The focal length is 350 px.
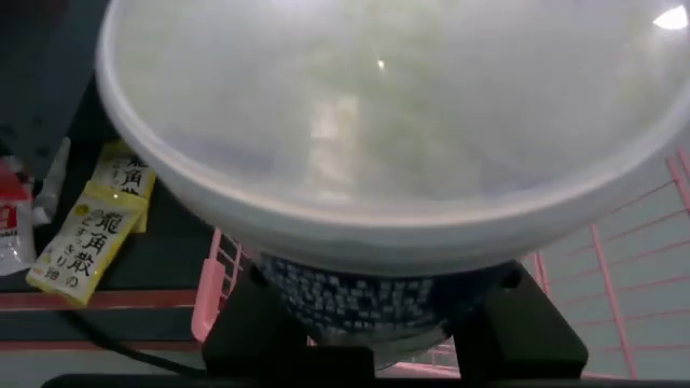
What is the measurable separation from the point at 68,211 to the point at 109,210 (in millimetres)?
95

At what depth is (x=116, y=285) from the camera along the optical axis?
57.9 cm

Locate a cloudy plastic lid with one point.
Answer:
[376, 119]

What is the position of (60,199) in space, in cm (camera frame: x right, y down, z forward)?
(-52.3, 0.8, 65.5)

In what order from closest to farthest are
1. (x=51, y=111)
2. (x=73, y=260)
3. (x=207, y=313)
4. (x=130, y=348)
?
(x=51, y=111)
(x=207, y=313)
(x=73, y=260)
(x=130, y=348)

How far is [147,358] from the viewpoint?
3.142 feet

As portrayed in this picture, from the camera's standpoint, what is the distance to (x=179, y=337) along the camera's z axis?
0.921 m

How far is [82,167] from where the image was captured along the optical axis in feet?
2.250

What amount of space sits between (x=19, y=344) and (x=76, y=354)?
148 millimetres

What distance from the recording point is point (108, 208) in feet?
2.026

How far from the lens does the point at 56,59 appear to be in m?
0.217

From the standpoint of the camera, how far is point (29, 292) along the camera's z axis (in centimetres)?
58.8

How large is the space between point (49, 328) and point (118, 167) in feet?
2.087

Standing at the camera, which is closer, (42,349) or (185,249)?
(185,249)

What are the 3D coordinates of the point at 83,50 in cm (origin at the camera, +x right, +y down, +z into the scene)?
(-17.0, -9.5, 23.1)

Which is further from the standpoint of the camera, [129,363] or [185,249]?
[129,363]

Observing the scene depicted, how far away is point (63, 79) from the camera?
0.219 metres

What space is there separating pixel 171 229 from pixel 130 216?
0.070 m
